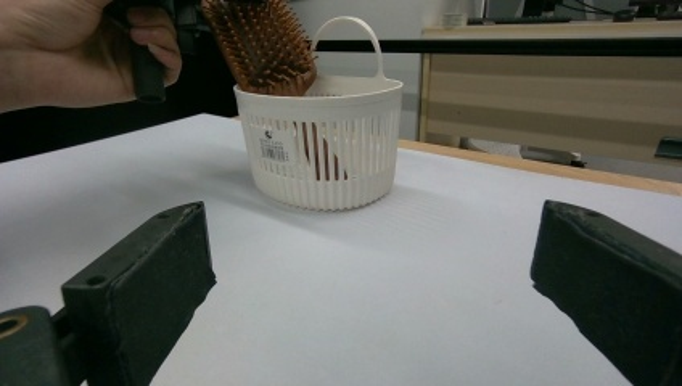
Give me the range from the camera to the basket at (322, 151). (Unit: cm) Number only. 28.1
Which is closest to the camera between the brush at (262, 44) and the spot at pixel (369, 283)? spot at pixel (369, 283)
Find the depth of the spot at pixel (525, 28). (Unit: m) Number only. 1.174
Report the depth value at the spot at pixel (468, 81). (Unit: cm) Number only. 134.5
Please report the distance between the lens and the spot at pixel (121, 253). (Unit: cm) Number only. 6.7
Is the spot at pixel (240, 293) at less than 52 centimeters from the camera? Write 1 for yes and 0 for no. 1
